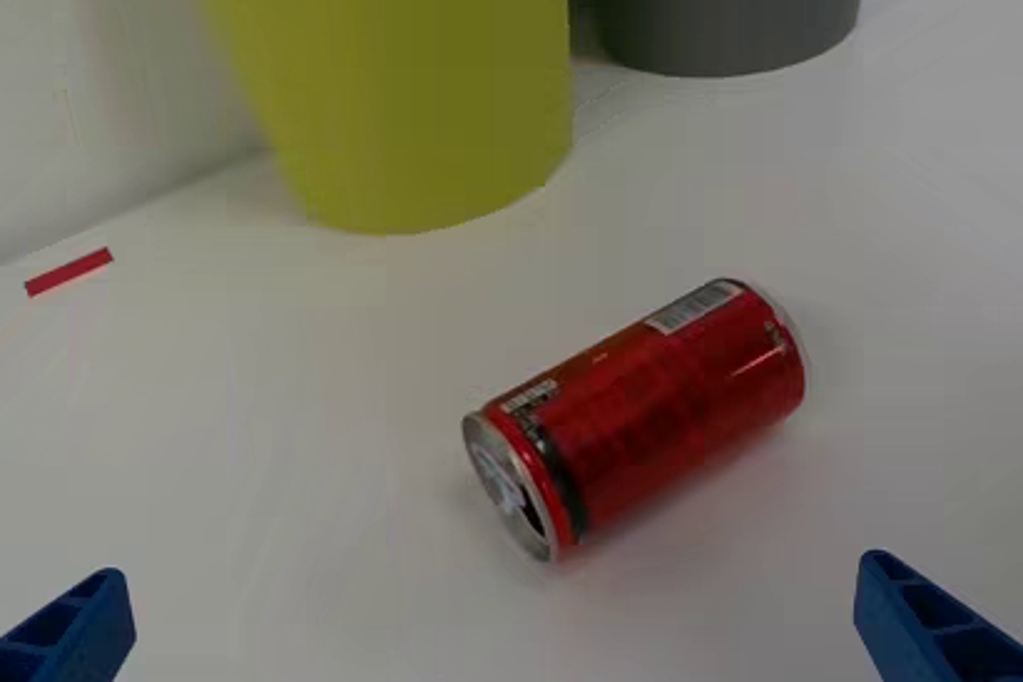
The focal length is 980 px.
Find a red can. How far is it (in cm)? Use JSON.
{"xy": [561, 459], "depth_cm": 28.2}
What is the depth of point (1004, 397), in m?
0.327
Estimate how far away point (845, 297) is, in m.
0.386
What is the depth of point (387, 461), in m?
0.360
